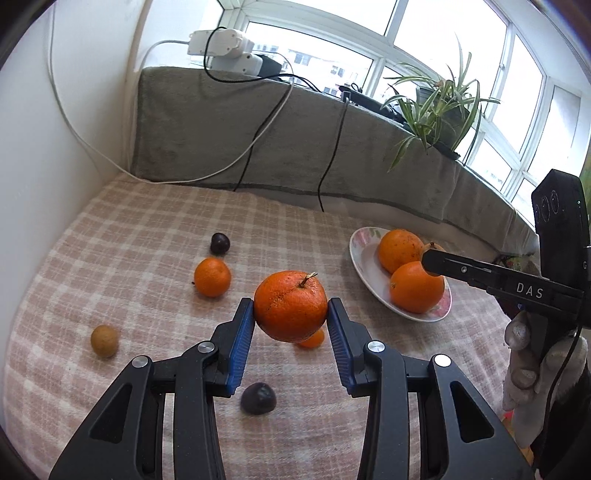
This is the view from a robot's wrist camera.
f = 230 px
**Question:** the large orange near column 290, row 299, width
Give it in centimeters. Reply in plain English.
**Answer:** Around 3.8 centimeters across.

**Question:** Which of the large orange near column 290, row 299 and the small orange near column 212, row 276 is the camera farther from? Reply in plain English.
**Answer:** Farther: the small orange

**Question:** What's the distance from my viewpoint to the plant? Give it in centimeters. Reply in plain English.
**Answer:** 24.7 centimeters, roughly.

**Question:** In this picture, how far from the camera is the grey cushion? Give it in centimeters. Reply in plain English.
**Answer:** It's roughly 30.2 centimeters from the lens.

